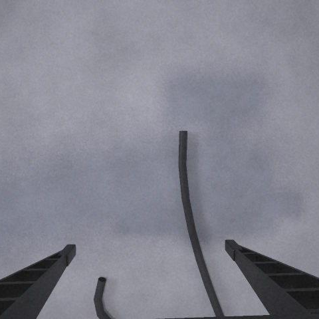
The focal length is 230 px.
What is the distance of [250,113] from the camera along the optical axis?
0.20 metres

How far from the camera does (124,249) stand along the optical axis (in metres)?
0.20

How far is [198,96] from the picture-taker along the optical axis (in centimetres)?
19.4

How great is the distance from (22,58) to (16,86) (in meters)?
0.02

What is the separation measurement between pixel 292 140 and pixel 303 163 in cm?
2.1

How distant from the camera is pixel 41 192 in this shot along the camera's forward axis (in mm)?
193

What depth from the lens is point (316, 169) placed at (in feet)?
0.65

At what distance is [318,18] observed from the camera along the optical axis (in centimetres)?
19.5

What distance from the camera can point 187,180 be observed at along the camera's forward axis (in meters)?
0.19

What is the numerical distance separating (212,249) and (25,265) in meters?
0.16

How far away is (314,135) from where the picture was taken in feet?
0.65

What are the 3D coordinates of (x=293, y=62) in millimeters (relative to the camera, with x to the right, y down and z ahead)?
(111, -80, 195)

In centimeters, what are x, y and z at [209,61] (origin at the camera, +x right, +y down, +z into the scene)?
(4.1, -8.1, 19.3)

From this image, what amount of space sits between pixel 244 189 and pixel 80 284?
0.532 feet

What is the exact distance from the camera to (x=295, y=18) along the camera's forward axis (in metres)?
0.19

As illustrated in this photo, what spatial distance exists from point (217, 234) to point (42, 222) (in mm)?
149

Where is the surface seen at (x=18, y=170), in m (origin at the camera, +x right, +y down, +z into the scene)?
(-0.119, 0.010, 0.191)
